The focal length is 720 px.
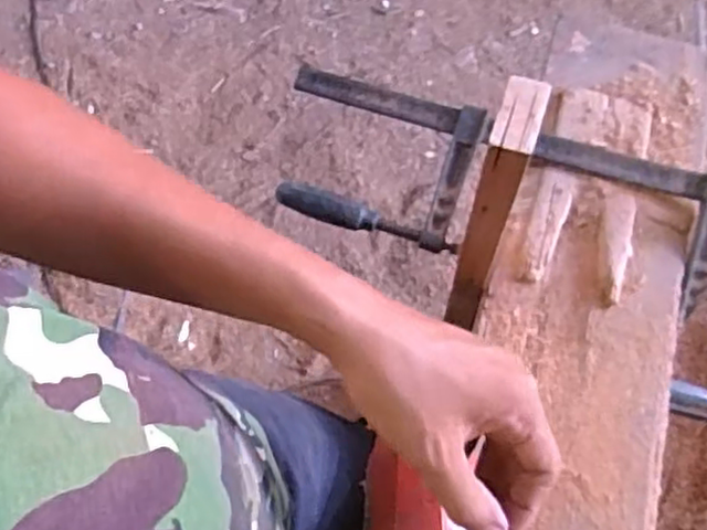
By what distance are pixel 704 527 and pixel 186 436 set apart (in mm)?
1119

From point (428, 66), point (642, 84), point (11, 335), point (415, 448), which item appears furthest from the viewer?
point (428, 66)

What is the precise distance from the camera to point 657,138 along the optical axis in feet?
2.679

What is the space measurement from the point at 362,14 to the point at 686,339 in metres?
1.102

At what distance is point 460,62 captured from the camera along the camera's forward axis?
68.22 inches

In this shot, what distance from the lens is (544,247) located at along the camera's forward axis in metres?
0.739

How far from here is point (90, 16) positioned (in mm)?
1893

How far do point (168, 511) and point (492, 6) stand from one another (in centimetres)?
176.5

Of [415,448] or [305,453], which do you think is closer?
[415,448]

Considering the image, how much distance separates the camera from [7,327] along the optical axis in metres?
0.250

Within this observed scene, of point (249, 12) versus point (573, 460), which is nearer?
point (573, 460)

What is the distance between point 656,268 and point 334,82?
405mm

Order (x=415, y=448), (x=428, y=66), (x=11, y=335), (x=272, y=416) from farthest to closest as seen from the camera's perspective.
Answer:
(x=428, y=66) → (x=272, y=416) → (x=415, y=448) → (x=11, y=335)

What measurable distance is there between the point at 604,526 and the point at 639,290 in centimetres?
24.1

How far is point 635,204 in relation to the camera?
30.13 inches

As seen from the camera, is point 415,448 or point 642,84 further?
point 642,84

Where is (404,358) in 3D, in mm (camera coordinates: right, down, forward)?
(25, 45, 346)

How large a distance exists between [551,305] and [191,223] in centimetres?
47.2

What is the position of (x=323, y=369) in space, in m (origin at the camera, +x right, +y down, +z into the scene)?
(-0.059, 0.205, 1.420)

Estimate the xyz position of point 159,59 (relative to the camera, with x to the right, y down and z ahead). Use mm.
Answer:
(-468, -499, 1772)

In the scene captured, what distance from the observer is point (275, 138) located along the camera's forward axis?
1637 mm

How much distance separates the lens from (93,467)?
0.802 ft

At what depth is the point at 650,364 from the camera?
2.288ft
